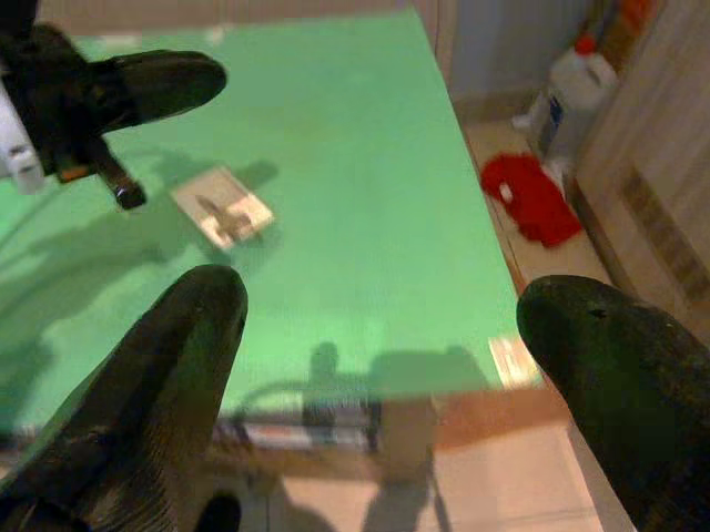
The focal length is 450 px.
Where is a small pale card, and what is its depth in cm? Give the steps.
Location: (225, 206)
Edge pixels: (199, 229), (243, 185)
Size in the image = √((243 − 199)² + (229 − 185)²) = 62 px
Actual size ≈ 5.2 cm
Distance from the camera = focal length × actual size ÷ size in the image = 450 × 5.2 ÷ 62 = 37.7 cm
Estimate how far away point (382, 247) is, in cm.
32.7
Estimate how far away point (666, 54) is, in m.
0.673
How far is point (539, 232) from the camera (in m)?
0.958
